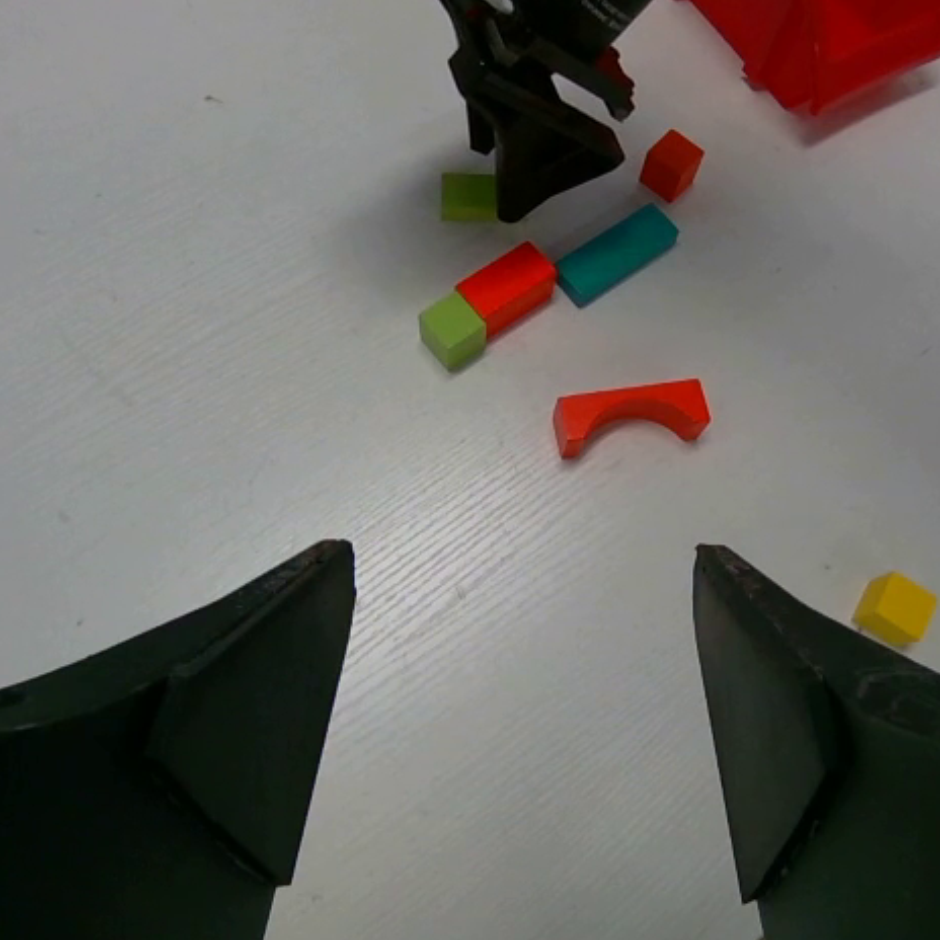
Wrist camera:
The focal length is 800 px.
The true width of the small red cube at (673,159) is 1.2 inches.
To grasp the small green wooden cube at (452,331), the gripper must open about 1.1 inches.
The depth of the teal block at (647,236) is 17.8 inches.
